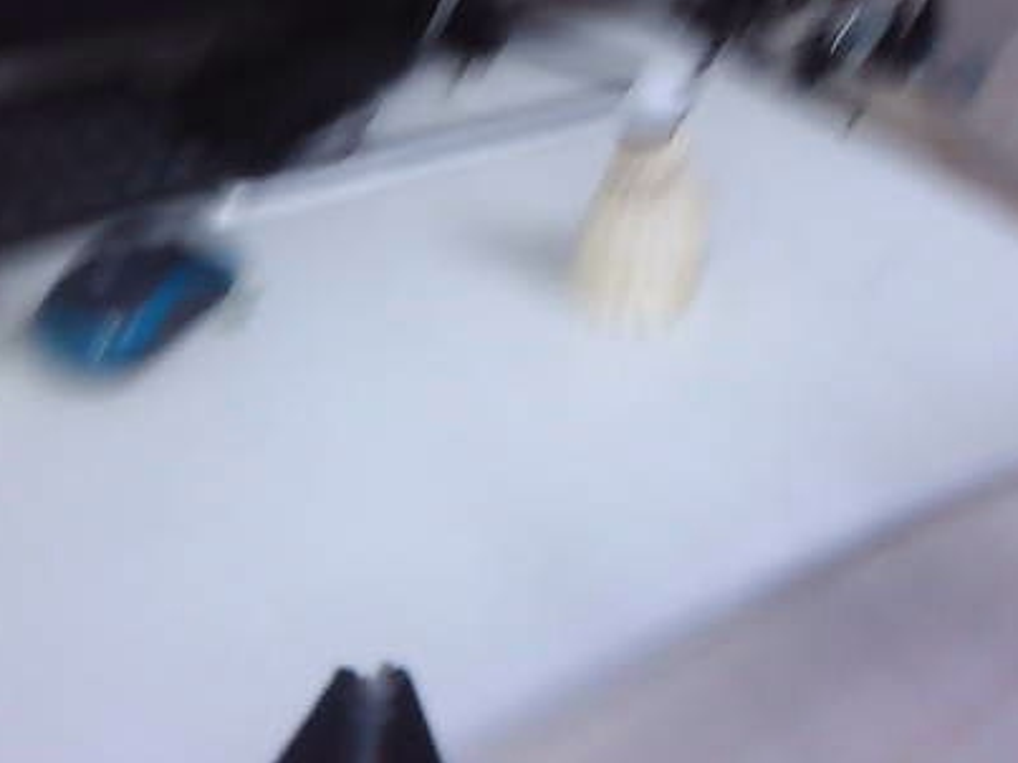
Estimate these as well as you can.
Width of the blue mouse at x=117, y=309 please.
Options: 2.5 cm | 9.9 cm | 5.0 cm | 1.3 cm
5.0 cm
